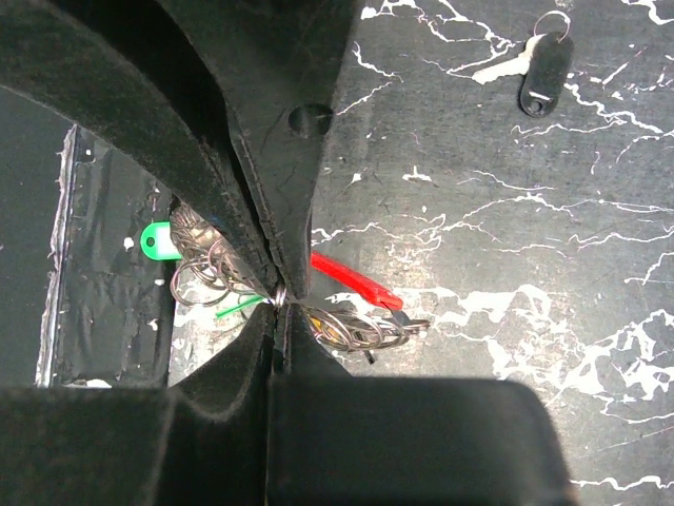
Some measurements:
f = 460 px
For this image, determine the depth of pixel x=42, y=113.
0.259 m.
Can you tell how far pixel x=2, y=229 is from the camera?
0.258 m.
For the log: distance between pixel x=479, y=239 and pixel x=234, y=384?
0.217 m.
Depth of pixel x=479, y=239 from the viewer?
0.269 m.
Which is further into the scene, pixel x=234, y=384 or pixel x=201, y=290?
Pixel x=201, y=290.
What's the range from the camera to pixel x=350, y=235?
0.266 m.
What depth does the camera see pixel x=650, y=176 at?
0.273 m.
